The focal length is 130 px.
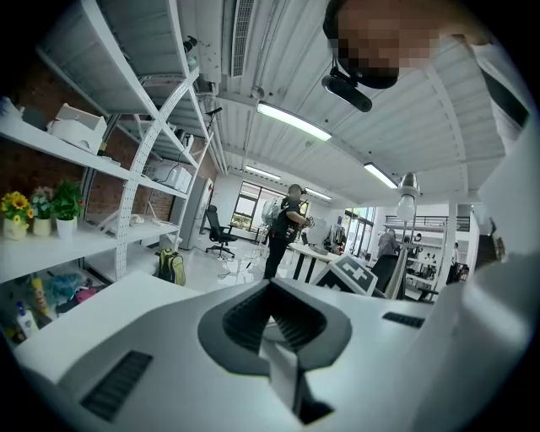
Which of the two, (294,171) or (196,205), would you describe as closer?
(196,205)

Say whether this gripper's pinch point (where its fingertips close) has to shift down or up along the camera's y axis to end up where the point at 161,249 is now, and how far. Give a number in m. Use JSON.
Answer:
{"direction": "down", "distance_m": 0.407}

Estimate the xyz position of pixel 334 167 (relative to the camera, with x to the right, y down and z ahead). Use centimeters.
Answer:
(174.6, -130.9, 308.1)

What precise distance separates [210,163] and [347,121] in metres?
3.618

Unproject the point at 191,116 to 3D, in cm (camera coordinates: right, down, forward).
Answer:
(-83.9, -108.0, 104.7)

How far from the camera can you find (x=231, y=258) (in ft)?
8.647

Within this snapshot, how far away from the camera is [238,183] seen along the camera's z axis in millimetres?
4538

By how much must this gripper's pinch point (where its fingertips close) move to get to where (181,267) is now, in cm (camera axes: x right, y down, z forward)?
(-99.5, 52.2, 110.9)

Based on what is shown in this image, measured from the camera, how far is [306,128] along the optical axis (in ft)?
5.459

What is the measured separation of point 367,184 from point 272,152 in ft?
9.730

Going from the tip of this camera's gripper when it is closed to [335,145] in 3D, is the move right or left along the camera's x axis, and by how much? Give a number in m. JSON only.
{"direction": "right", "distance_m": 1.232}

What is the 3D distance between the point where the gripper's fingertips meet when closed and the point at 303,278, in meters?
2.901

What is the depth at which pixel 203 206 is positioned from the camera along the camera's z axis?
248.4 cm

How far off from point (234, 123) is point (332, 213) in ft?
14.960

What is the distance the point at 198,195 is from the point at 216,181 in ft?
8.167

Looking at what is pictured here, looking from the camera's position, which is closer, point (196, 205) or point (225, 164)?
point (196, 205)

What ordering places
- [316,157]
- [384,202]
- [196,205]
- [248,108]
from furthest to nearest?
[384,202], [316,157], [196,205], [248,108]

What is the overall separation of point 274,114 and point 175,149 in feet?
4.531

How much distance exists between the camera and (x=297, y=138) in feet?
8.075

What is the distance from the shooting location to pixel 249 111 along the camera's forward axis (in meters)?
1.977

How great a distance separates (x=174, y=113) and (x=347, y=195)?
5101 millimetres

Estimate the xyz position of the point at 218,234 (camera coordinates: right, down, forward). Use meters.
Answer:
(-1.020, 0.364, 2.469)

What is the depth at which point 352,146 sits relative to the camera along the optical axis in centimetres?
211.9

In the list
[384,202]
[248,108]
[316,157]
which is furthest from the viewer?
[384,202]

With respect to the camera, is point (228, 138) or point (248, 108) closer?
point (248, 108)

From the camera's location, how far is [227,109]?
1.972 m

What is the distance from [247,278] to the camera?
1.978 metres
